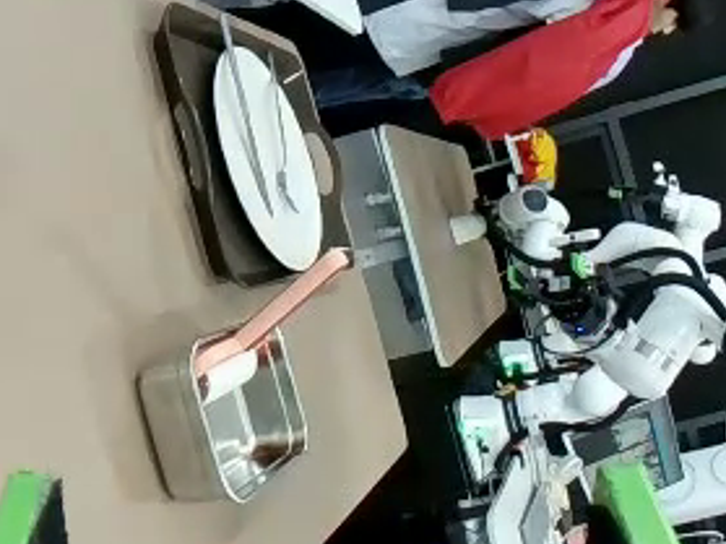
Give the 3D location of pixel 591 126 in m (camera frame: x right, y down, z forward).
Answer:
(1.108, -0.694, 4.433)

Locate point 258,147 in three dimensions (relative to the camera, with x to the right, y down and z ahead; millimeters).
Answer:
(-112, -135, 1009)

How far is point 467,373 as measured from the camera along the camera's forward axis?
7.450 ft

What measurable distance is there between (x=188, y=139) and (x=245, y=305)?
0.17m

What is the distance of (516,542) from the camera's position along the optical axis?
2240mm

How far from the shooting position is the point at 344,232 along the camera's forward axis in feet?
3.92

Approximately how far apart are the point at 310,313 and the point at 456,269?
1369mm

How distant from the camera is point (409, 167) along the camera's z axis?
2.21m

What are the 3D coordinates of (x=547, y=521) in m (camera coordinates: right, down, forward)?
(0.519, 0.699, 2.554)

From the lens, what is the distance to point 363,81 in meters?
2.17

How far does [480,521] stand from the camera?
6.978 feet

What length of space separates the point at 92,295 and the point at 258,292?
0.976 feet

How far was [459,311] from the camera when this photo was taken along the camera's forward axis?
2292 millimetres

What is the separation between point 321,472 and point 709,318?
62.8 cm

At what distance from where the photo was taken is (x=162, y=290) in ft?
2.49

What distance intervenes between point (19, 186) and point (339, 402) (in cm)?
55.8

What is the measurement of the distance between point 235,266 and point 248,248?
0.163ft

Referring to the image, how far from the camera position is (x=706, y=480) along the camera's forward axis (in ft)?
13.19
